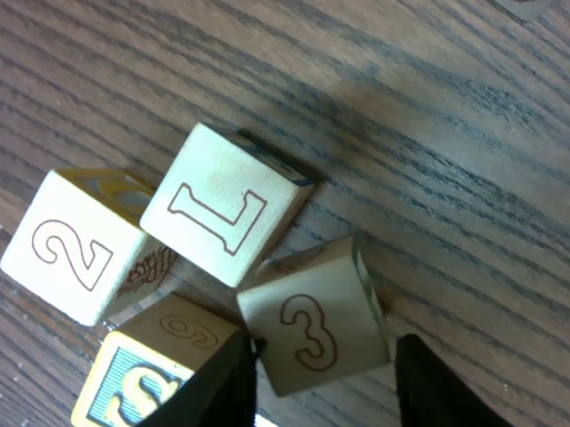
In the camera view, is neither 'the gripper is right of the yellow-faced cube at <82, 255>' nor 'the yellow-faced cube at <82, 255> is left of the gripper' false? Yes
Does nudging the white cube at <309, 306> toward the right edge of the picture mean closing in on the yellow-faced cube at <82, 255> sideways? No
